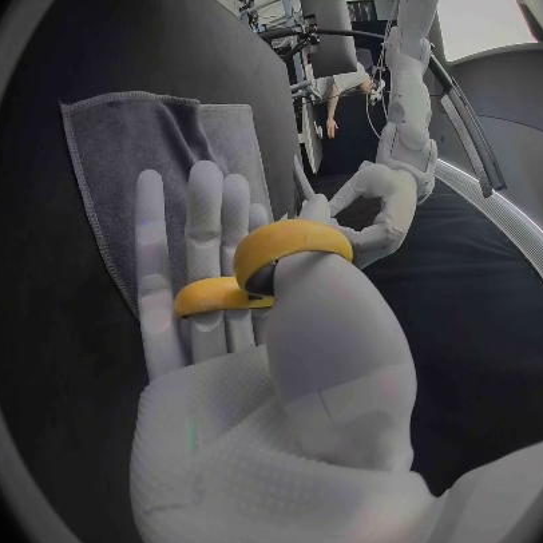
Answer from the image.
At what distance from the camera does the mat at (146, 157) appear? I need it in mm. 125
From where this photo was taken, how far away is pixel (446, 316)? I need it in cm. 63.5
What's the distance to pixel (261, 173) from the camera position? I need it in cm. 32.8
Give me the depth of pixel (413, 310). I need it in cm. 74.8
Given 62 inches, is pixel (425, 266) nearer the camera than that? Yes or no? Yes.
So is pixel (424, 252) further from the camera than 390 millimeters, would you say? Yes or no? Yes.
